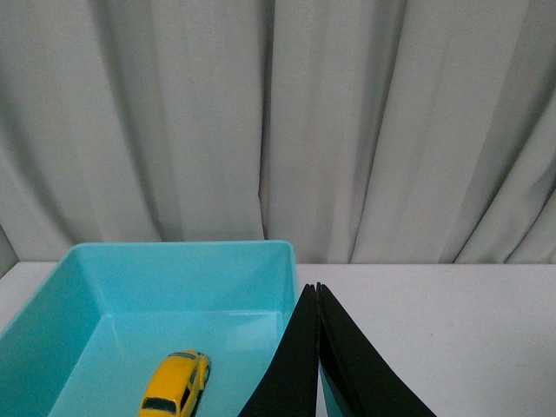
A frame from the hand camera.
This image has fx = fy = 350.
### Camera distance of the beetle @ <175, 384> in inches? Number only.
11.8

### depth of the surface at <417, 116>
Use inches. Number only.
14.6

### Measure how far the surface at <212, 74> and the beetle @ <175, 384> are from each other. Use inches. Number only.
11.5

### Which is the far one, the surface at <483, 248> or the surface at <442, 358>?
surface at <483, 248>

